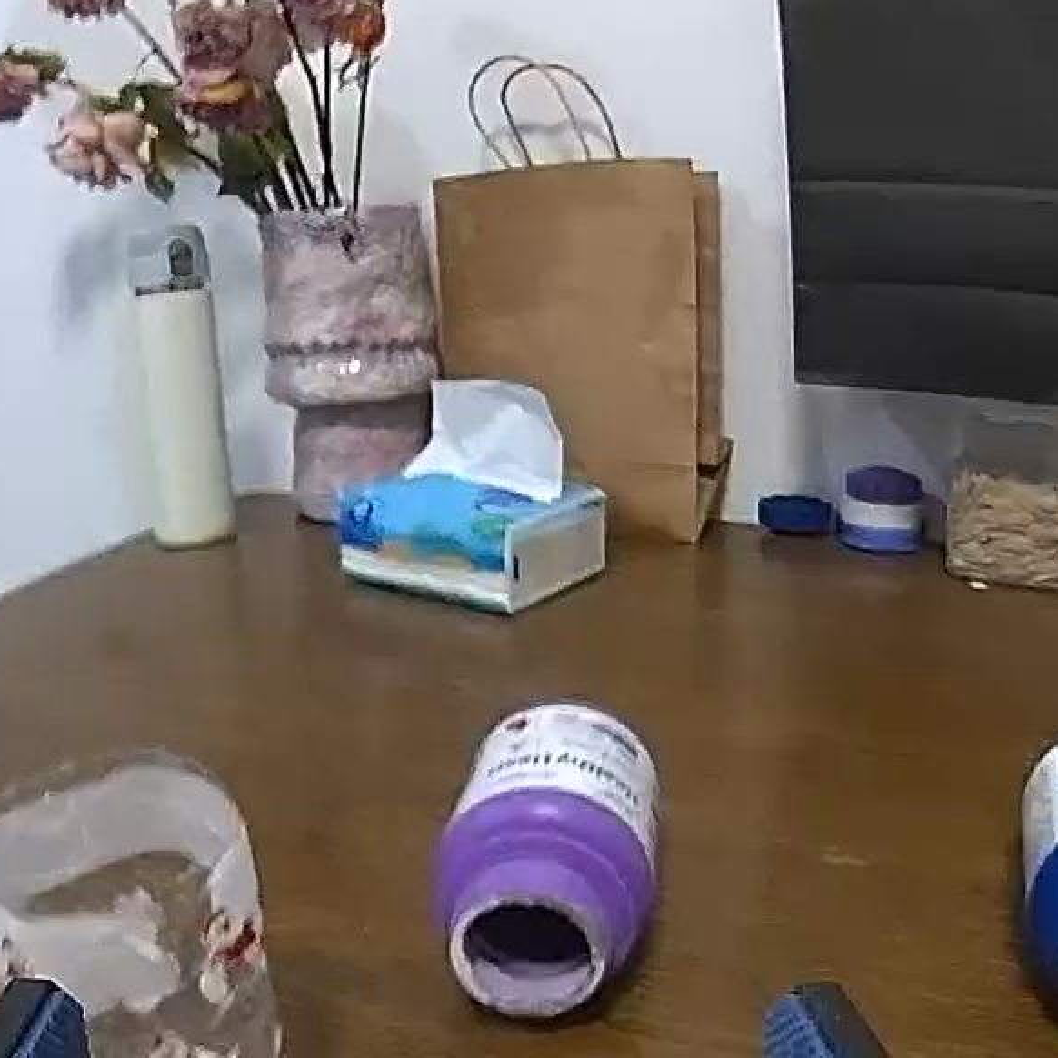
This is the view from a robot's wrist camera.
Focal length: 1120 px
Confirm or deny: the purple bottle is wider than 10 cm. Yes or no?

No

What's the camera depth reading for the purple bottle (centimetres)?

29.6 cm

